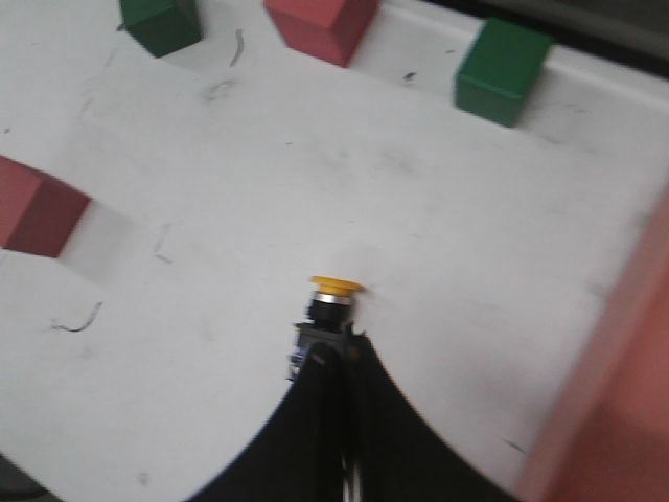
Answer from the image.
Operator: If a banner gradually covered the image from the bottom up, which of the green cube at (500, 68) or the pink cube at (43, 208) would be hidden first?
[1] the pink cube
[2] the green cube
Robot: 1
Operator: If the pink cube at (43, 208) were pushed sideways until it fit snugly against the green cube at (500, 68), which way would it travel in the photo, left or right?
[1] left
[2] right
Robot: 2
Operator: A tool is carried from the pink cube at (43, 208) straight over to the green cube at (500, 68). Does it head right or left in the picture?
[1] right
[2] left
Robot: 1
